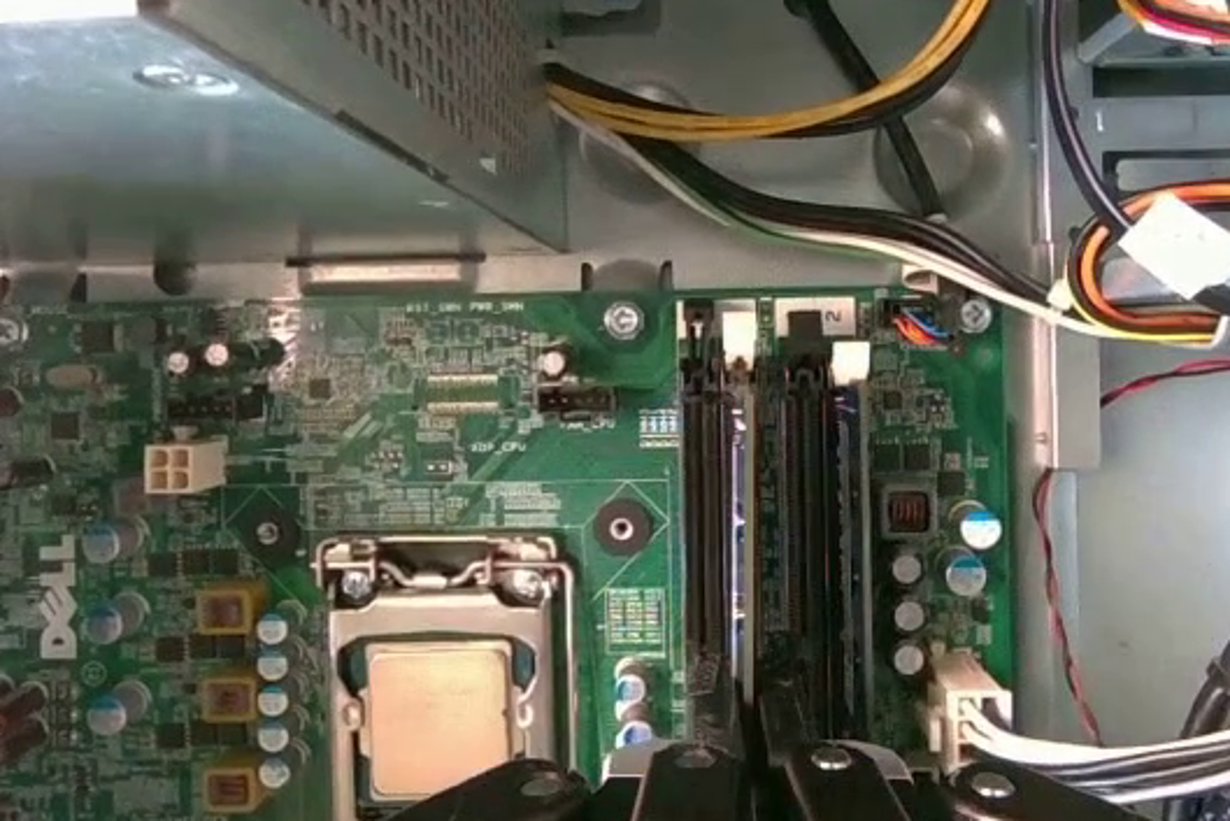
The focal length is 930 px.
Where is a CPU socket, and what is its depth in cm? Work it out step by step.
Pixel: (440, 708)
Edges: (331, 687), (572, 672)
Span in pixels = √((572 − 331)² + (687 − 672)²) = 241 px
Actual span ≈ 4.9 cm
Distance = focal length × actual span / span in pixels = 930 × 4.9 / 241 = 18.9 cm
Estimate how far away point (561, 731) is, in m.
0.189
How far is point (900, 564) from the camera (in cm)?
18.0
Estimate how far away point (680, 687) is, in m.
0.191
